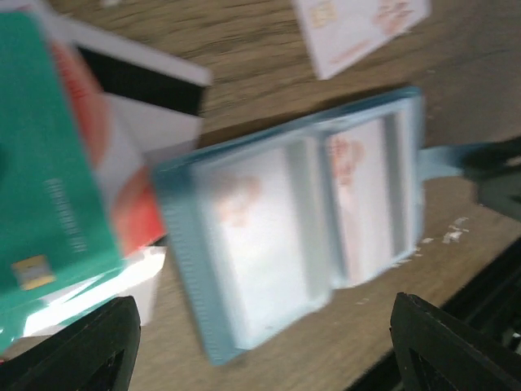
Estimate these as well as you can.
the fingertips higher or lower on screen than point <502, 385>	higher
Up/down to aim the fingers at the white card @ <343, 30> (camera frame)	up
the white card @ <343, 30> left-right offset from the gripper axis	37 millimeters right
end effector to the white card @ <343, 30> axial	98 millimeters
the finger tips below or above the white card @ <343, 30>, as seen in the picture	below
